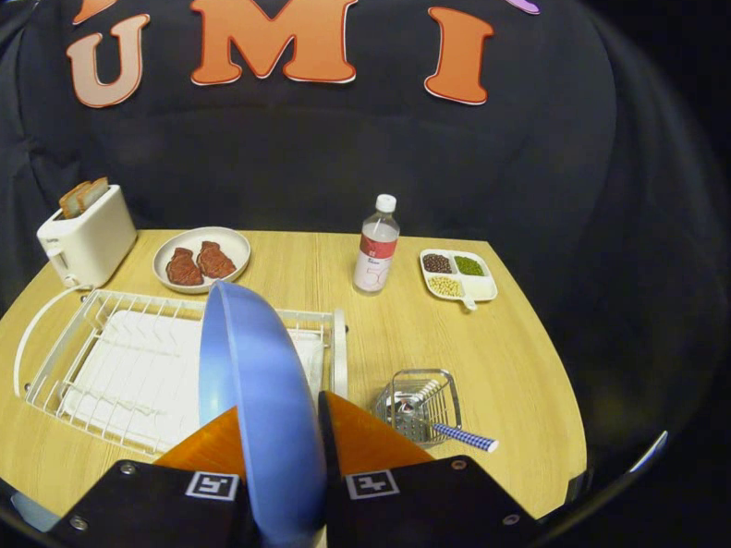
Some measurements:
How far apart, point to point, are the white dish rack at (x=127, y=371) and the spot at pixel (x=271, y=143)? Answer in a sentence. I get 564 millimetres.
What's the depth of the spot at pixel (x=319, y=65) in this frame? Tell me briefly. Depth: 455 millimetres.
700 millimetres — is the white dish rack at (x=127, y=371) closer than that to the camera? Yes
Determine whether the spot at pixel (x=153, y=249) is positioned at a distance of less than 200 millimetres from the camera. No
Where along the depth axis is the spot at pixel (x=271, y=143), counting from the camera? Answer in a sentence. That's 567 millimetres.
